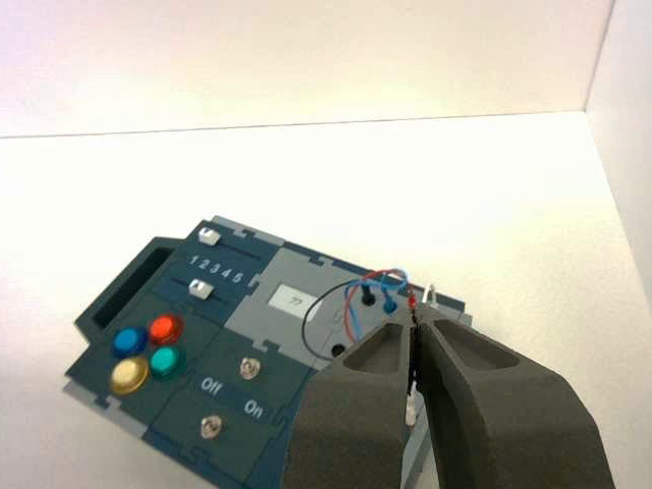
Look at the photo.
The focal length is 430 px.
Give me the range from the camera to the yellow button at <130, 371>. Answer: Approximately 37.5 centimetres.
the yellow button at <130, 371> broader than 1 centimetre Answer: Yes.
Give me the depth of the white label at <292, 301>. Answer: Approximately 40.9 centimetres.
